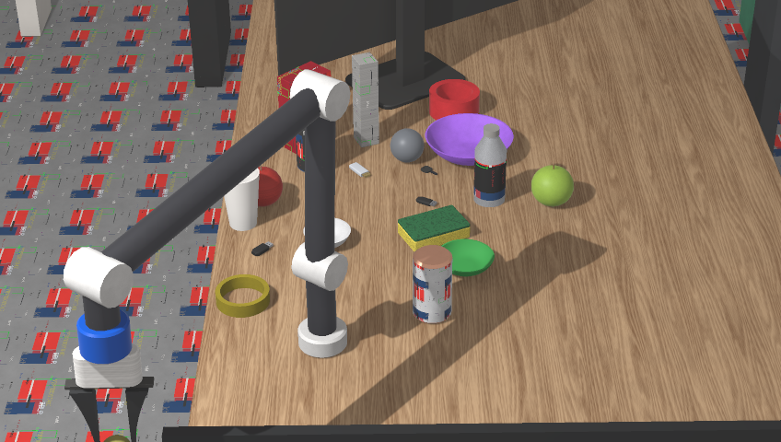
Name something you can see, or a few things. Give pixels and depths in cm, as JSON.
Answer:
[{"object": "cup", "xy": [243, 203], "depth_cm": 277.0}]

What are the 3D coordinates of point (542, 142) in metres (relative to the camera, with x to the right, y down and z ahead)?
(0.304, -0.158, 3.065)

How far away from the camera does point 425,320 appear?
2.571 metres

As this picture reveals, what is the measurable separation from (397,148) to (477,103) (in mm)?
255

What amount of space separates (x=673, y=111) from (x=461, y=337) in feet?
2.888

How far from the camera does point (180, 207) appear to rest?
2073 millimetres

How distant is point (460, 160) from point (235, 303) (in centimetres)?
59.2

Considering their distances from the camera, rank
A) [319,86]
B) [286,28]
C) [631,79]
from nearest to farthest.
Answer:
[319,86] → [286,28] → [631,79]

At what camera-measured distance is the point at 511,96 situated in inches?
126.82

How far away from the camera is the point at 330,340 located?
8.156ft

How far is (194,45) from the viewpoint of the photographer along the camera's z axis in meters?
4.424

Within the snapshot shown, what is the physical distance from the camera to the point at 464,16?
3.282 m

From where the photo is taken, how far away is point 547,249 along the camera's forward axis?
2756 mm

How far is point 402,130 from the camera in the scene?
297.9cm

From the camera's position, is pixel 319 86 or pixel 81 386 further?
pixel 319 86

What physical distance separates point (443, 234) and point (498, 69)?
680 mm

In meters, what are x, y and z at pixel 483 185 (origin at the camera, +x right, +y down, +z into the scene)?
(0.174, -0.066, 2.846)

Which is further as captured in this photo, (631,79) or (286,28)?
(631,79)
